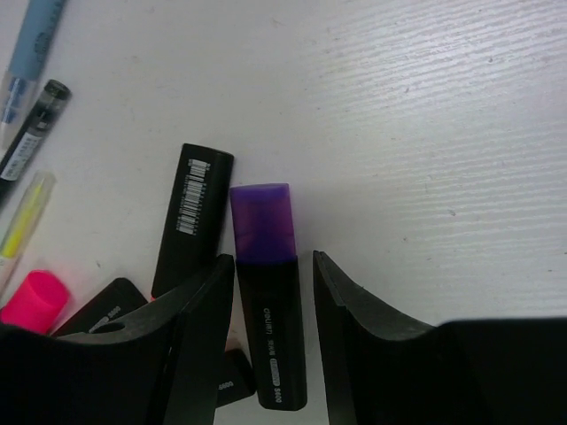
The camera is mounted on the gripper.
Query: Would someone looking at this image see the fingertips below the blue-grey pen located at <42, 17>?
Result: Yes.
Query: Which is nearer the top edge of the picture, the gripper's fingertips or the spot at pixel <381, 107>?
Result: The spot at pixel <381, 107> is nearer the top of the picture than the gripper's fingertips.
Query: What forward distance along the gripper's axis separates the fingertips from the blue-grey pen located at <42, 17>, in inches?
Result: Approx. 3.6 inches.
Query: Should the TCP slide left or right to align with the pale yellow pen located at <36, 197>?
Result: left
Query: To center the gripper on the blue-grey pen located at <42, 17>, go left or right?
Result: Left, that's it.
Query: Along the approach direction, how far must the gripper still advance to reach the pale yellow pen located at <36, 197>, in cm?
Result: About 4.1 centimeters, forward only.
